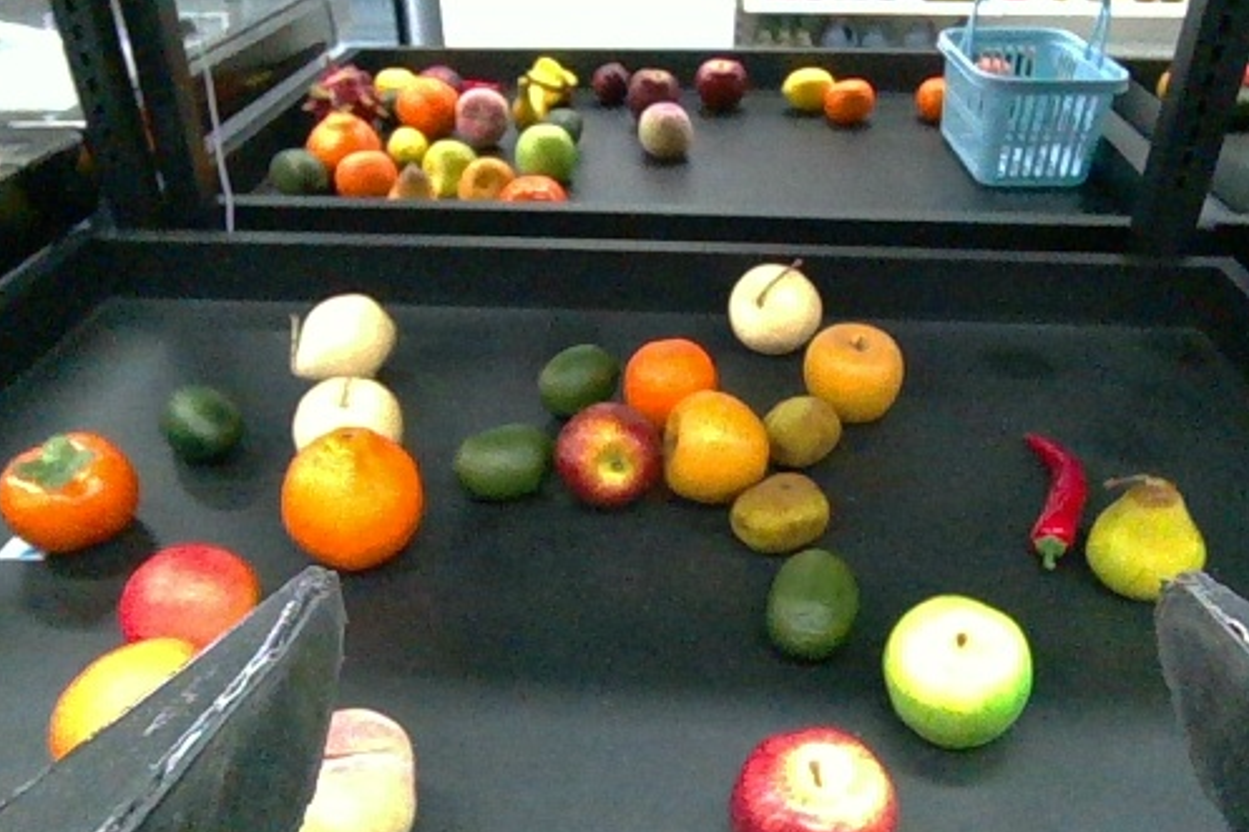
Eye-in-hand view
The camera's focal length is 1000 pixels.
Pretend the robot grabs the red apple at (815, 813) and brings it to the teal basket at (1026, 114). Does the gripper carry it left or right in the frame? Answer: right
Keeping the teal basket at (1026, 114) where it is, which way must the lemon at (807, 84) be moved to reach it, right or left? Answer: right
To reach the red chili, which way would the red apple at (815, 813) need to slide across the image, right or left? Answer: right
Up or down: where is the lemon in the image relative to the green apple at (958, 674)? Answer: up
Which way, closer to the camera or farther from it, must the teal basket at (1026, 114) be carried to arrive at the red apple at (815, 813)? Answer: closer
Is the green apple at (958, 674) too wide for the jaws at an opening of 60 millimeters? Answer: Yes
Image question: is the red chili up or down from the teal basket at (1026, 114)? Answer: down
